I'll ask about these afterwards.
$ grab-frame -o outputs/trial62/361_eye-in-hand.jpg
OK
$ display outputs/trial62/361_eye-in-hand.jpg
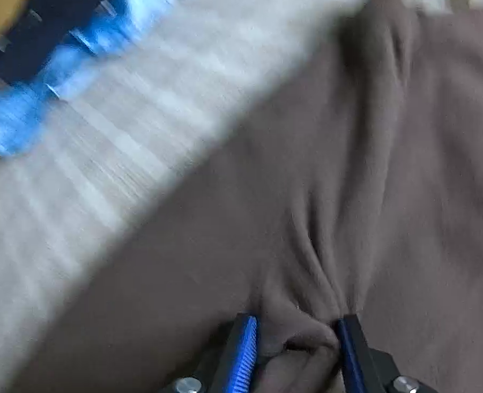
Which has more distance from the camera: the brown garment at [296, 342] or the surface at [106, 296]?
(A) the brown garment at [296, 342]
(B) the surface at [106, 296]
B
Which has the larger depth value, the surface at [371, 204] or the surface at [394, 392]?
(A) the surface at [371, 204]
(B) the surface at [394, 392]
A
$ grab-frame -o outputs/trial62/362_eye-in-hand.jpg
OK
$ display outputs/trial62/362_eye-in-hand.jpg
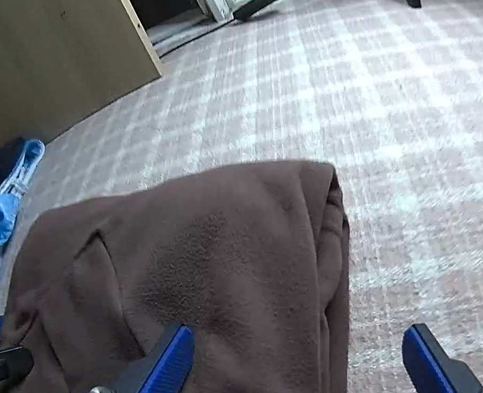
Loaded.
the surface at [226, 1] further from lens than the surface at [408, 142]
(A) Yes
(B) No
A
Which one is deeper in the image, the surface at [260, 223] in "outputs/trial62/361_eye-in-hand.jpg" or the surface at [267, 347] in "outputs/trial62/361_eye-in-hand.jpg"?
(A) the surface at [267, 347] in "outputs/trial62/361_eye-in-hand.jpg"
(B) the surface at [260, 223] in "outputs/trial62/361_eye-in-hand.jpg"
B
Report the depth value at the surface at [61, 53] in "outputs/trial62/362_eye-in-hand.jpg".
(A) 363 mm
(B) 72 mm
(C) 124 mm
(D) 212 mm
A
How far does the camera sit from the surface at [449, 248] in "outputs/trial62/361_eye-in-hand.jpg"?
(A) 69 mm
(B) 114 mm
B
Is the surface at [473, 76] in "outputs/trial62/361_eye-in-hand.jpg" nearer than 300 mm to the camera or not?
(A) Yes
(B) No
A
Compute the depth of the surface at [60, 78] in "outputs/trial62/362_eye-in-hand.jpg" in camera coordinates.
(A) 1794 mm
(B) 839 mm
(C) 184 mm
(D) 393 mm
D
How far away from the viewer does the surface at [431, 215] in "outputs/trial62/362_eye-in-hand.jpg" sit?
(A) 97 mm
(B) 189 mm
B
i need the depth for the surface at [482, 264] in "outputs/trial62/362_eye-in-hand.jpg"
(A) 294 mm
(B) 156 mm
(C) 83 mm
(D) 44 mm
B
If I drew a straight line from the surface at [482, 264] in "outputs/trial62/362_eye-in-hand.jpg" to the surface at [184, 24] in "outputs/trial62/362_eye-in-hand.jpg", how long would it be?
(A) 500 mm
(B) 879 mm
A
